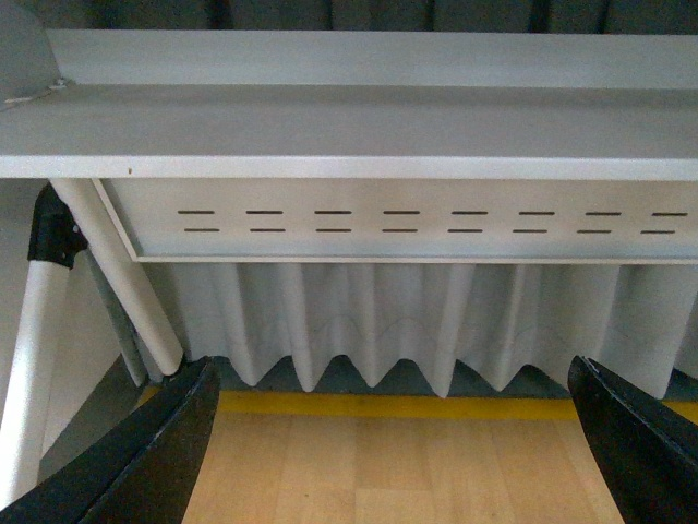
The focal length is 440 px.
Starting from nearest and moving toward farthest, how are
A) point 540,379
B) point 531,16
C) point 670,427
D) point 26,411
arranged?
point 670,427 < point 26,411 < point 531,16 < point 540,379

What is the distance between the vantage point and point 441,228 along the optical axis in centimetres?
55.2

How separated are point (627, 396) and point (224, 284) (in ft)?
2.143

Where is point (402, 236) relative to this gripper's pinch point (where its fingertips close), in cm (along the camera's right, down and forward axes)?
(6.1, -6.2, 45.9)

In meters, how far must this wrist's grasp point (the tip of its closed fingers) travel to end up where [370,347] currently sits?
0.650

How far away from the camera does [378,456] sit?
28.33 inches

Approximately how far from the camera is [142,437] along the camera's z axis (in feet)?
0.236

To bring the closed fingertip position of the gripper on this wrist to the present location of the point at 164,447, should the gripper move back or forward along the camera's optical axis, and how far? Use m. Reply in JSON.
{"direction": "back", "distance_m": 0.027}

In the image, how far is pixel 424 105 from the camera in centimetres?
48.9

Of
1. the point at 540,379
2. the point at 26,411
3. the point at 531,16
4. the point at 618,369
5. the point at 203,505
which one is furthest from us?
the point at 540,379

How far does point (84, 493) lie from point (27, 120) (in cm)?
51.2

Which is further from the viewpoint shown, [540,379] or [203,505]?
[540,379]

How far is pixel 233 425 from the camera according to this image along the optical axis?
0.769 metres

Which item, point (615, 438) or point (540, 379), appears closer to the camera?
point (615, 438)

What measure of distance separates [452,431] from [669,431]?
0.747m

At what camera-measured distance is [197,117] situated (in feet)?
1.483

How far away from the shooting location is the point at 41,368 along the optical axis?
472 mm

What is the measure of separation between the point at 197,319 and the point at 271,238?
0.922 feet

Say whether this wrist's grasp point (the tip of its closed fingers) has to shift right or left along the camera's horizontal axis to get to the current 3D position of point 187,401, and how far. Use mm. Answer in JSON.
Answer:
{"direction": "left", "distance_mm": 40}

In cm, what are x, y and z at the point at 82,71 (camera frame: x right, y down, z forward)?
(-31.0, -22.9, 50.2)

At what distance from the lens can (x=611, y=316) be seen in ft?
2.360

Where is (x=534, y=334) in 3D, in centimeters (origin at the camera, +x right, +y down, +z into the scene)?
(33.5, 11.9, 78.0)

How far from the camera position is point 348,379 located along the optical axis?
0.831 metres

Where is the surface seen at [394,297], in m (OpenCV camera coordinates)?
(0.077, 0.049, 0.738)

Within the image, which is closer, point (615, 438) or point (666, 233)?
point (615, 438)

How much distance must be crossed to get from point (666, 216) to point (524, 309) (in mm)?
268

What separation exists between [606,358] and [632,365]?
41 millimetres
